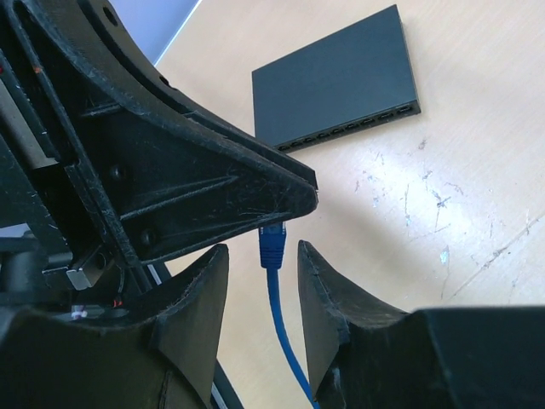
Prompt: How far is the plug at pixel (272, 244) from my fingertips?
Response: Roughly 0.2 inches.

